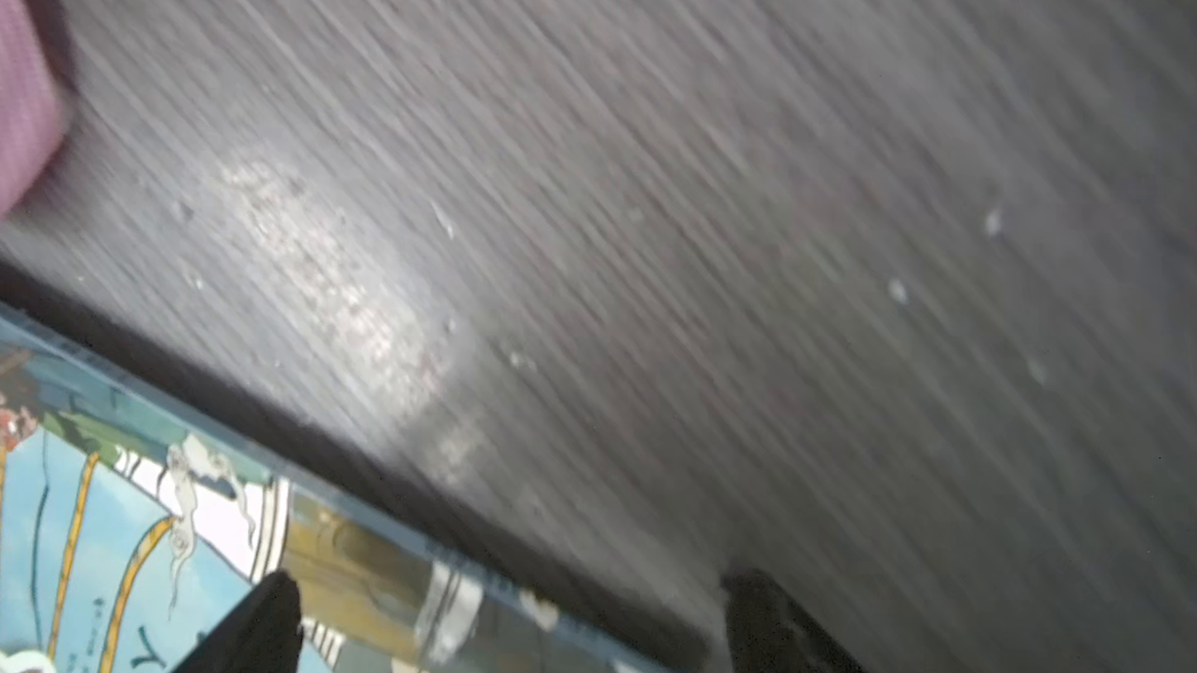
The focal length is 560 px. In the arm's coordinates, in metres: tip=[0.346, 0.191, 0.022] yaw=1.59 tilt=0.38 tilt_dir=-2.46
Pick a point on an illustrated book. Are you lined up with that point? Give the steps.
Illustrated book: at (18, 551)
Spot straight below the gripper: (566, 579)
Error right in the image ≈ -0.133 m
Error up in the image ≈ -0.018 m, ignoring height (the point only appears above the landing spot because of the viewpoint)
Image right, in the arm's axes = (cos(yaw), sin(yaw)) = (cos(1.59), sin(1.59)) = (-0.019, 1.000)
Image up, in the arm's axes = (-sin(yaw), cos(yaw)) = (-1.000, -0.019)
Move = error right × image right + error up × image up = -0.133 × (-0.019, 1.000) + (-0.018) × (-1.000, -0.019) = (0.021, -0.133) m
New position = tip + move = (0.346, 0.191) + (0.021, -0.133) = (0.367, 0.058) m
Distance to move = √(0.021² + (-0.133)²) = 0.135 m
Lined up (within 0.02 m)? 0.135 ≥ 0.02, so no
